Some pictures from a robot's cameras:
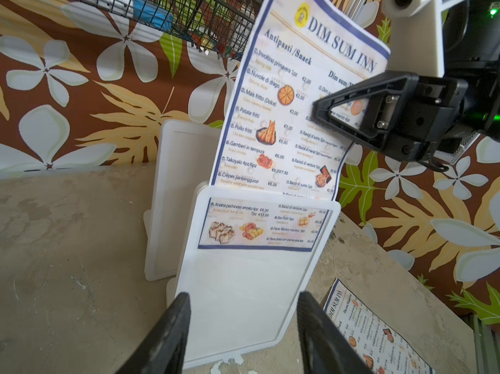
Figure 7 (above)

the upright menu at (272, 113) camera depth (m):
0.172
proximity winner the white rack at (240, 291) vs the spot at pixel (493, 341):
white rack at (240, 291)
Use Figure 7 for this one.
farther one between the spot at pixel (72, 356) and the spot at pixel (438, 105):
spot at pixel (72, 356)
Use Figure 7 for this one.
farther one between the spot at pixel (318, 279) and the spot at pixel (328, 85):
spot at pixel (318, 279)
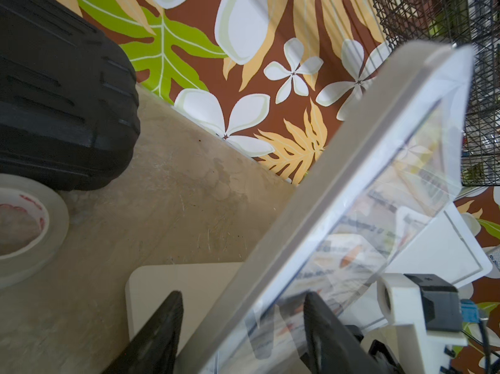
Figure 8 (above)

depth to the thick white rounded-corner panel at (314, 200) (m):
0.068
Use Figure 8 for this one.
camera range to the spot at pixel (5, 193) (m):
0.127
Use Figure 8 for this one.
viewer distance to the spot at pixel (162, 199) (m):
0.229
